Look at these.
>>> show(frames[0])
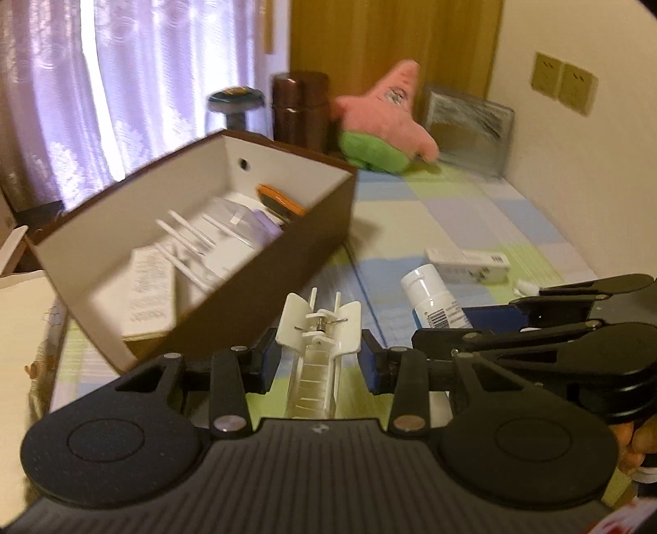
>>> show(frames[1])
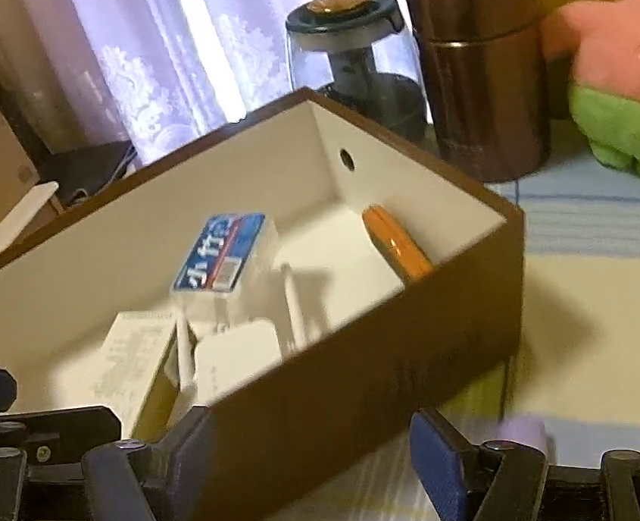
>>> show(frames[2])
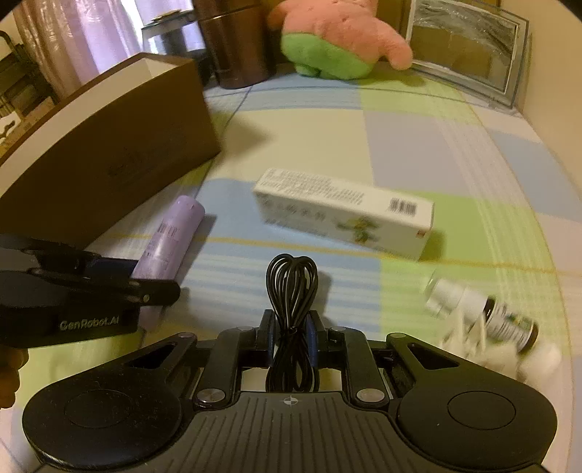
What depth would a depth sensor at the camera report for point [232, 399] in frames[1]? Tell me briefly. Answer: Point [232, 399] in frames[1] is at a depth of 0.241m.
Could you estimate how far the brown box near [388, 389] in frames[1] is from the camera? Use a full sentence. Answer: The estimated depth of the brown box near [388, 389] in frames[1] from the camera is 0.299m.
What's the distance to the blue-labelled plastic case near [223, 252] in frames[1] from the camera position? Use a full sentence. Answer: The z-distance from the camera to the blue-labelled plastic case near [223, 252] in frames[1] is 0.391m.
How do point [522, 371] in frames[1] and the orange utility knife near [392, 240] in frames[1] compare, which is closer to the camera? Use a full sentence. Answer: Looking at point [522, 371] in frames[1] and the orange utility knife near [392, 240] in frames[1], the camera sits closer to point [522, 371] in frames[1].
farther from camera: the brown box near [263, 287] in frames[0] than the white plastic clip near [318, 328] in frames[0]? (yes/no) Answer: Yes
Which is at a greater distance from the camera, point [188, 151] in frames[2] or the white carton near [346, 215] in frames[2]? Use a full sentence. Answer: Looking at point [188, 151] in frames[2] and the white carton near [346, 215] in frames[2], the one further back is point [188, 151] in frames[2].
